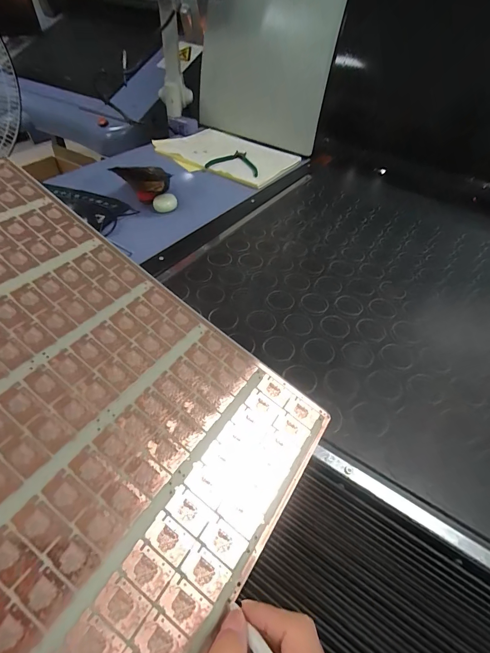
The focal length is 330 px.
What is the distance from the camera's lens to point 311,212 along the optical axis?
0.693 meters

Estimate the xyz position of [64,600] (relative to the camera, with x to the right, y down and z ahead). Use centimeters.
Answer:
(-12.4, 18.9, 22.6)

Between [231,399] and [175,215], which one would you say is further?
[175,215]

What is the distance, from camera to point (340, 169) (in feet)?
3.326

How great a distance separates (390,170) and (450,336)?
0.764 m

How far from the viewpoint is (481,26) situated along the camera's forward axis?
829 mm

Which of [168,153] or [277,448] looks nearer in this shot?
[277,448]

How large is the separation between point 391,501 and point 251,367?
0.186 m

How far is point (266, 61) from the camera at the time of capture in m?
0.916

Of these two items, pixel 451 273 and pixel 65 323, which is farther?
pixel 451 273

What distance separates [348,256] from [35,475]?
538mm

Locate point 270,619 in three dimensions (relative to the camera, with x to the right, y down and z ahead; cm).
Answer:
(1.6, 18.3, 20.4)

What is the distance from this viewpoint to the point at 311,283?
53.0 cm

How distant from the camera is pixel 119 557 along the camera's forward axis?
247mm

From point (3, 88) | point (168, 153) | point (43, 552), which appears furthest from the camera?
point (3, 88)

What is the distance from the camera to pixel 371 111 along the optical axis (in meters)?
0.894

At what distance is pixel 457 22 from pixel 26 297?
44.11 inches

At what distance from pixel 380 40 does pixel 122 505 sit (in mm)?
1089

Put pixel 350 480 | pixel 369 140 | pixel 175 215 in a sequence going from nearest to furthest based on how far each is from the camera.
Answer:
pixel 350 480 → pixel 175 215 → pixel 369 140

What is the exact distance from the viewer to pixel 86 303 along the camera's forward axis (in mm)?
354

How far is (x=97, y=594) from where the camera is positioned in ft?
0.760

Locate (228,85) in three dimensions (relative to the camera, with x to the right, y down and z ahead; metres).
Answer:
(-0.047, -0.699, 0.951)

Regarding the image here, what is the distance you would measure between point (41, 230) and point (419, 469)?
490mm
